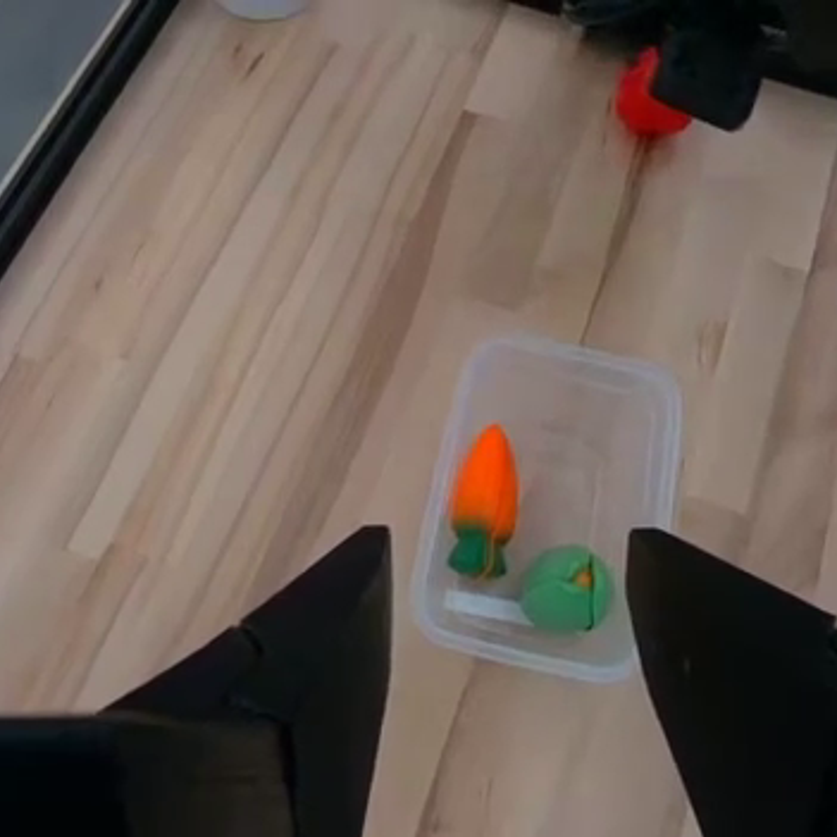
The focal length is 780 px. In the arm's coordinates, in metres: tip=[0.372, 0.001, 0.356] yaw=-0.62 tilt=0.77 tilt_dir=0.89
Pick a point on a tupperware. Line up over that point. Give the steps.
Tupperware: at (552, 506)
Going straight down, the gripper lands at: (427, 732)
Gap right in the image: about 0.077 m
Gap up in the image: about 0.132 m
Image right, in the arm's axes = (cos(yaw), sin(yaw)) = (cos(-0.62), sin(-0.62)) = (0.814, -0.581)
Image up, in the arm's axes = (-sin(yaw), cos(yaw)) = (0.581, 0.814)
Move = gap right * image right + gap up * image up = 0.077 * (0.814, -0.581) + 0.132 * (0.581, 0.814) = (0.139, 0.063) m
New position = tip + move = (0.372, 0.001) + (0.139, 0.063) = (0.511, 0.064) m
Distance to move = sqrt(0.139^2 + 0.063^2) = 0.153 m
Already lined up (within 0.02 m)? 0.153 >= 0.02, so no
